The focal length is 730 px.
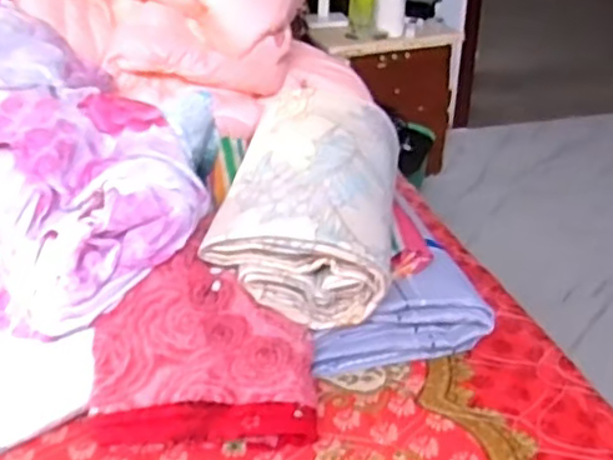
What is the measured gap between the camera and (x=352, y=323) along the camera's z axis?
0.89 metres

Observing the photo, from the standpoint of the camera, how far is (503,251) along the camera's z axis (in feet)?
7.61

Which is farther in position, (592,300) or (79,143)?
(592,300)

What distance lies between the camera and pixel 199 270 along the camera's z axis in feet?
2.97

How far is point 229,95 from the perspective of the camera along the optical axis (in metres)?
1.67

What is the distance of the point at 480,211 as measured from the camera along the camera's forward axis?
2.60m

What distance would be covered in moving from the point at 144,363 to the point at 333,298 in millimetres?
236

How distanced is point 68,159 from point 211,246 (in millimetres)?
341

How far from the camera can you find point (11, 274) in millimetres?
958

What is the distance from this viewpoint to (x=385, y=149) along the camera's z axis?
1.01 m

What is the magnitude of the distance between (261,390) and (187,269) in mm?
189

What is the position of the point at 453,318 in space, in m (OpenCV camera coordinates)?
(0.187, 0.112, 0.926)

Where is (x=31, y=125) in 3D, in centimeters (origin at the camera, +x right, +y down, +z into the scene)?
(-41.1, -15.6, 107.4)

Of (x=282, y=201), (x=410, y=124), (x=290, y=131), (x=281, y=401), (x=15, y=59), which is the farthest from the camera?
(x=410, y=124)

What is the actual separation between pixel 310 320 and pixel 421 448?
20.1cm

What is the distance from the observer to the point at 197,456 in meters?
0.80

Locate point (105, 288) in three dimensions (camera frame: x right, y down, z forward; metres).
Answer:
(-0.237, 0.069, 0.851)

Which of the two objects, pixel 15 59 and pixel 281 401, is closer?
pixel 281 401

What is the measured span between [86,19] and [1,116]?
706mm

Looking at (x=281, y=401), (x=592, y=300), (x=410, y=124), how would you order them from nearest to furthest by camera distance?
1. (x=281, y=401)
2. (x=592, y=300)
3. (x=410, y=124)

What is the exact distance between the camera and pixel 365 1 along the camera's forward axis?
2.52 meters

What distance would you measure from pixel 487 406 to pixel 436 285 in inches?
6.66

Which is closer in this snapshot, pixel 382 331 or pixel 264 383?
pixel 264 383
